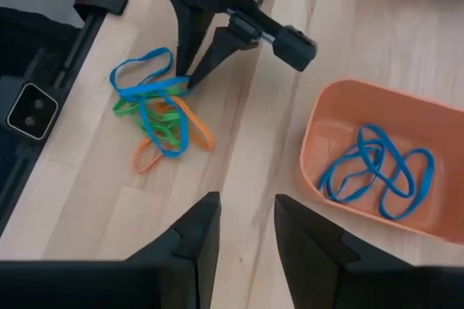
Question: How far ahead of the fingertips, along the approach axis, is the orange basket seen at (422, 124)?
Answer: 144 millimetres

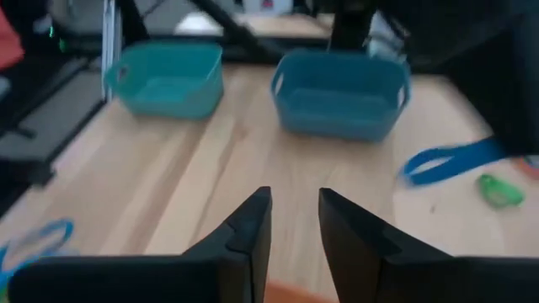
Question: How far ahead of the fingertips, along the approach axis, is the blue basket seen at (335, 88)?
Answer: 301 millimetres

